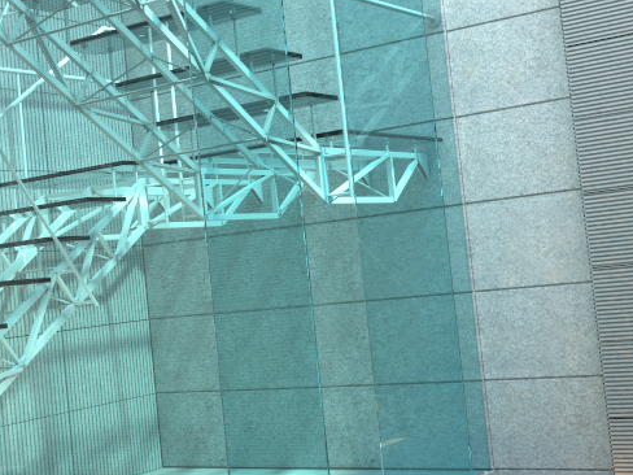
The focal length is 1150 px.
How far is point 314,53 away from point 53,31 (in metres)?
1.35

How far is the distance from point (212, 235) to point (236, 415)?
0.58m

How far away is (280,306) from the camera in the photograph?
3.55 m

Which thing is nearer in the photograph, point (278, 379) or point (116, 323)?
point (116, 323)

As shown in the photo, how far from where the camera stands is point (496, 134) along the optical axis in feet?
17.0

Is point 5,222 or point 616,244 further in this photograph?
point 616,244

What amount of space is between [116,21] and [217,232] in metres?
0.73

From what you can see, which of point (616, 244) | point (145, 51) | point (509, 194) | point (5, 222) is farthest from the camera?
point (509, 194)

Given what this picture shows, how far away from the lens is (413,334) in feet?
14.3

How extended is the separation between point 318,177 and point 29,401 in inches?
63.4

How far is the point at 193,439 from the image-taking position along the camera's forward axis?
355cm

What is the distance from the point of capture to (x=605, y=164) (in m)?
4.72

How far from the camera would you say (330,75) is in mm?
4429

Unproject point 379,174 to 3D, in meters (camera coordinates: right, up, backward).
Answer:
(0.24, 0.24, -4.42)

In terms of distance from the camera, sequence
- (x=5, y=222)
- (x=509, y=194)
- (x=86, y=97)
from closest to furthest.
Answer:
1. (x=5, y=222)
2. (x=86, y=97)
3. (x=509, y=194)

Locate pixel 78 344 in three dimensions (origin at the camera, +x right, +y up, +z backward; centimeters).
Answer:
(-66, -29, -319)

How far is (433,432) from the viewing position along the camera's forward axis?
4.33m

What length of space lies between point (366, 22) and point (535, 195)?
3.96 feet

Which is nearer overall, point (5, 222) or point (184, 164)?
point (5, 222)

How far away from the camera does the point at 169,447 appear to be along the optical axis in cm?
346

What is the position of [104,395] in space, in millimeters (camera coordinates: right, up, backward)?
(-596, -442, -3254)

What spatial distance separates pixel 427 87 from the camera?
14.1 feet

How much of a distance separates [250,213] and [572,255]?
1933mm
